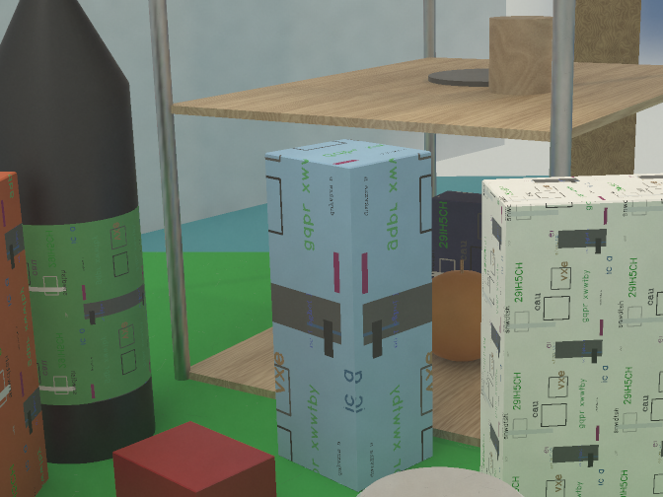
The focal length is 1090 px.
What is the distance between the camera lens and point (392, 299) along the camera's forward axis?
636 mm

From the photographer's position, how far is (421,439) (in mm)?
677

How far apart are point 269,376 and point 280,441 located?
0.415 feet

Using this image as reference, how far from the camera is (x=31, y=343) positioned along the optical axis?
648 mm

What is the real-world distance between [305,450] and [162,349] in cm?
25.5

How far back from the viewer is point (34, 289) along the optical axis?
0.669m

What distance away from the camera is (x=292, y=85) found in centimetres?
88.2

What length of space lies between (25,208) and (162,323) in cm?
31.7

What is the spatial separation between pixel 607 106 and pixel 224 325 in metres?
0.392

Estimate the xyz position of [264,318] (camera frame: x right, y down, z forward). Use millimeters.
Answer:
(-58, 61, 965)

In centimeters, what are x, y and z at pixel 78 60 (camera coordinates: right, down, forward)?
(-14.8, -11.0, 64.7)

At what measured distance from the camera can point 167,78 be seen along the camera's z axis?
77.1 centimetres

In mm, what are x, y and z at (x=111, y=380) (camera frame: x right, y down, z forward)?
(-137, 82, 691)

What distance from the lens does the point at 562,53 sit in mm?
602

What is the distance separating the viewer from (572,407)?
0.514 meters

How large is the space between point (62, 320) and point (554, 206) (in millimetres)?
327

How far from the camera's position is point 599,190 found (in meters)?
0.511
